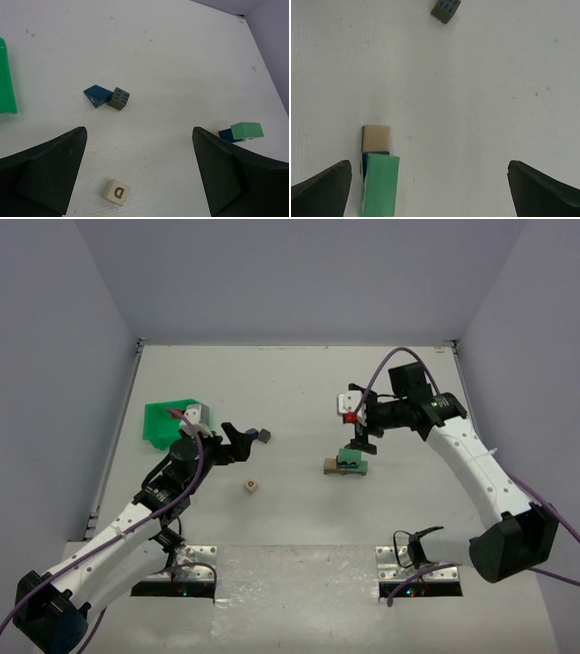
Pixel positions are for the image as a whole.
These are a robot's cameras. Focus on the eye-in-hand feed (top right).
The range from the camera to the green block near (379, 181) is 9.7 inches.
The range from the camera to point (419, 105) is 14.6 inches.
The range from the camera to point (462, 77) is 15.4 inches.
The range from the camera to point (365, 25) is 14.0 inches.
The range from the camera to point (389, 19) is 14.4 inches.
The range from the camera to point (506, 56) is 16.3 inches.
